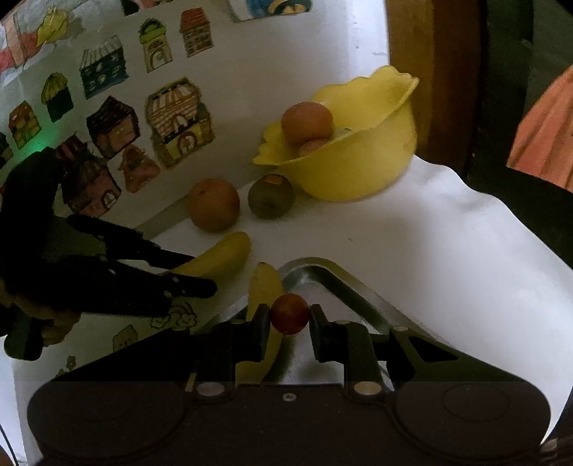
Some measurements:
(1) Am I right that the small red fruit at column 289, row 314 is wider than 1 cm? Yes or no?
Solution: yes
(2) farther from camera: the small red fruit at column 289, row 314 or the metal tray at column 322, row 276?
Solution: the metal tray
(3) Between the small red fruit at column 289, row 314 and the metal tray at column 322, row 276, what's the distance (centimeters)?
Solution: 12.4 cm
